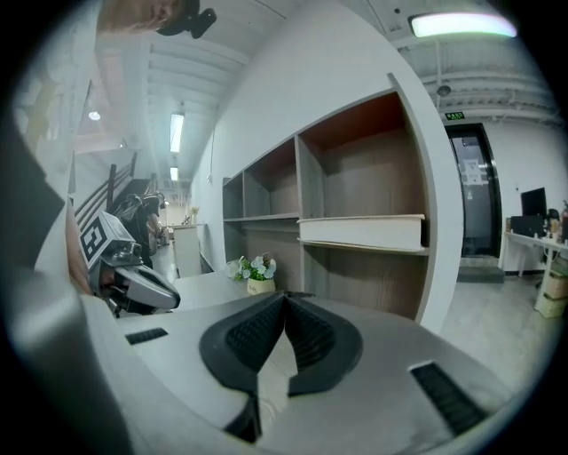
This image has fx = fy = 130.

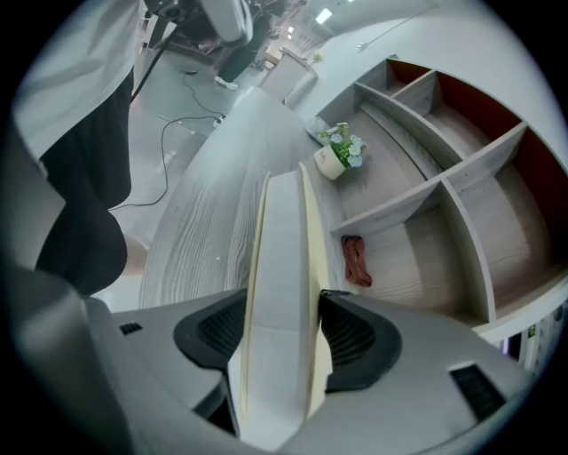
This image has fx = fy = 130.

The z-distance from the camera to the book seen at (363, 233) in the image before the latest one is 19.5 cm.
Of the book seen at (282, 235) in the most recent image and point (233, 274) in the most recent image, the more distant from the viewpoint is point (233, 274) in the most recent image.
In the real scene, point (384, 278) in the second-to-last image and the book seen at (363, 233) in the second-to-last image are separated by 20.8 cm, point to point.
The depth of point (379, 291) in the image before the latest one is 29.5 cm.
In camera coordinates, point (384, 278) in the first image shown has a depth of 28.7 cm.
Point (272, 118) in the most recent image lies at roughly 42.1 cm from the camera.
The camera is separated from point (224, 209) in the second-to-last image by 79.3 cm.
